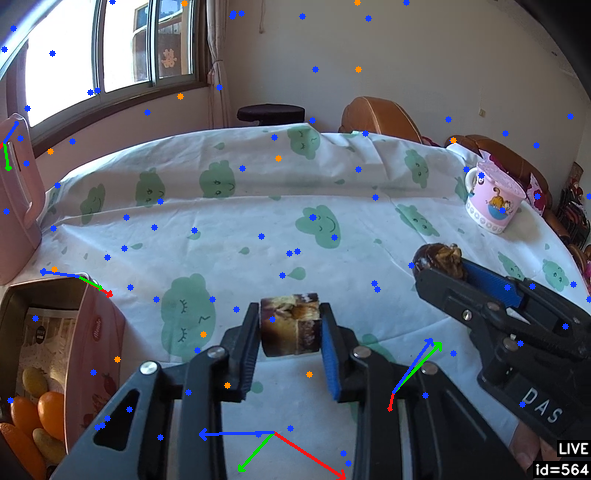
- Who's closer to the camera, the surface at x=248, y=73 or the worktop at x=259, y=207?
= worktop at x=259, y=207
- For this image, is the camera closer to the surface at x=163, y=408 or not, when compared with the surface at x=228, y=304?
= Yes
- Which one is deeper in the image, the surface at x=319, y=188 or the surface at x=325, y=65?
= surface at x=325, y=65
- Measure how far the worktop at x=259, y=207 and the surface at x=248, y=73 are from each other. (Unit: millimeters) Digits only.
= 2322
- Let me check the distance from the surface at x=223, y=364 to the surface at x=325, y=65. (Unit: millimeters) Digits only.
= 2443
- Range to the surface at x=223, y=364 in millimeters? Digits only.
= 73
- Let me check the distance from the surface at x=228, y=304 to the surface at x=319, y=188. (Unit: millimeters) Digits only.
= 180
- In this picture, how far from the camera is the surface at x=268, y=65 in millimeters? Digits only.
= 1653
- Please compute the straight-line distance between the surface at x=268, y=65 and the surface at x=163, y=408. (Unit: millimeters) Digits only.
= 2492
